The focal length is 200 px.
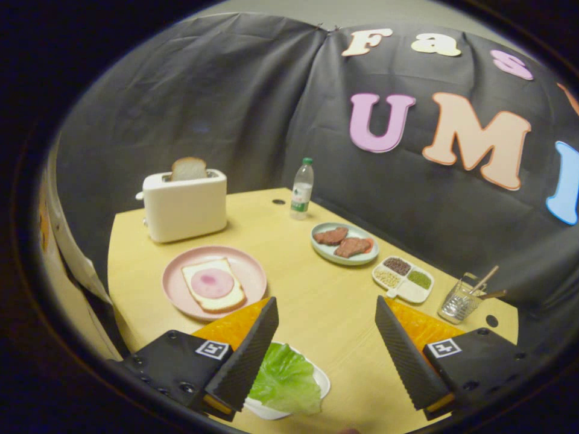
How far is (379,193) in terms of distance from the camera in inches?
26.21

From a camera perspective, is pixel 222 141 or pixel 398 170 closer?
pixel 398 170

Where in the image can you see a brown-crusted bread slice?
(188, 169)

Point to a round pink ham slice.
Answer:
[213,283]

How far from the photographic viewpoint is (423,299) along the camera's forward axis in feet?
1.097

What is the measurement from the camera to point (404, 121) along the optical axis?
0.512 metres

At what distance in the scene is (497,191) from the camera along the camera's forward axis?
0.315 m

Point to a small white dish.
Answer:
[321,383]

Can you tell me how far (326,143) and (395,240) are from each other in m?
0.555

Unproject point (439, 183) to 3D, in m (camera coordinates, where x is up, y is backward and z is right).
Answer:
(0.128, -0.473, 0.452)

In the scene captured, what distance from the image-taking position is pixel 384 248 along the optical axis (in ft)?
1.868

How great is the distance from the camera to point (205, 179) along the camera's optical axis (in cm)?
45.6

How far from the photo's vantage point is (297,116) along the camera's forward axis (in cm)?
89.8

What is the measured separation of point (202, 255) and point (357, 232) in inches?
18.39

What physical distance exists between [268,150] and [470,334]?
1055 mm

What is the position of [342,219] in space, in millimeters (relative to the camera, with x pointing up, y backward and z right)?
(-11, -735, 203)

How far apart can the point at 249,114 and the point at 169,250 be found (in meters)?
0.763

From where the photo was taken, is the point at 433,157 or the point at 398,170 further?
the point at 398,170

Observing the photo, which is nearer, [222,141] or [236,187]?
[222,141]

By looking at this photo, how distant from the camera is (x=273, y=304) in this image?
0.132 metres
